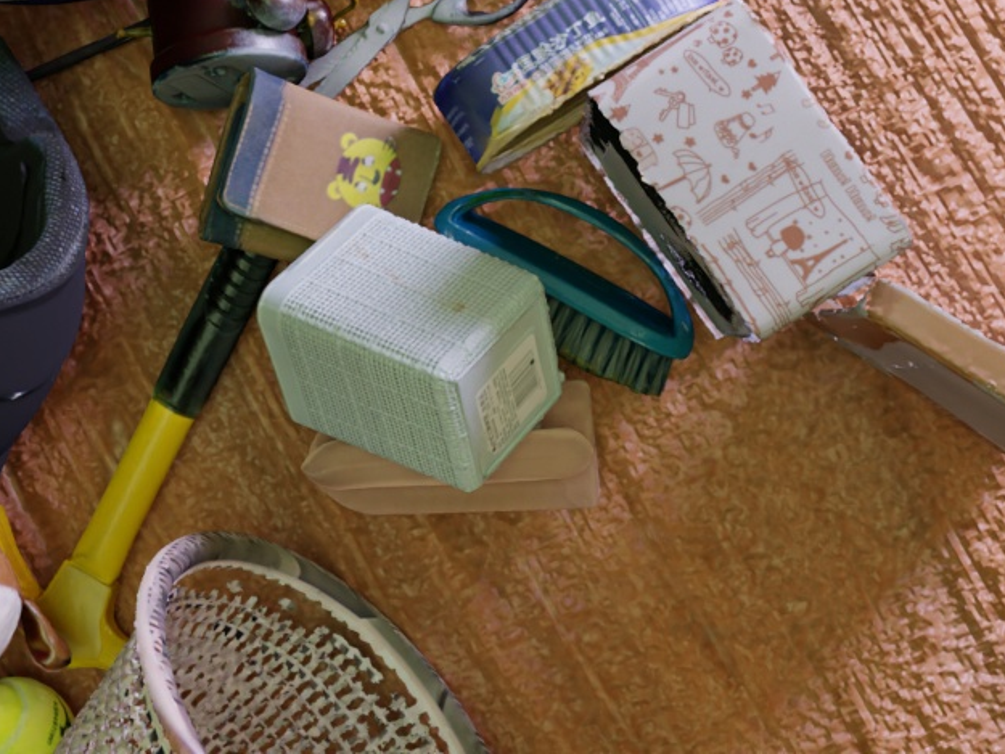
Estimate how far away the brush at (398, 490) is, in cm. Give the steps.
Edges: (302, 471), (595, 439)
Actual size across the line of sight ~ 14.8 cm
Size in the image = sqrt((595 - 302)**2 + (471 - 439)**2) = 295 px
Focal length ~ 1480 px
Distance = focal length * actual size / size in the image = 1480 * 14.8 / 295 = 74.3 cm
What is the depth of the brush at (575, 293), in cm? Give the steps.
Edges: (466, 194), (662, 390)
Actual size across the line of sight ~ 13.9 cm
Size in the image = sqrt((662 - 466)**2 + (390 - 194)**2) = 277 px
Distance = focal length * actual size / size in the image = 1480 * 13.9 / 277 = 74.3 cm
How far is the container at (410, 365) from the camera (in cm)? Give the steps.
Edges: (266, 285), (552, 406)
Actual size across the line of sight ~ 14.6 cm
Size in the image = sqrt((552 - 266)**2 + (406 - 285)**2) = 311 px
Distance = focal length * actual size / size in the image = 1480 * 14.6 / 311 = 69.5 cm
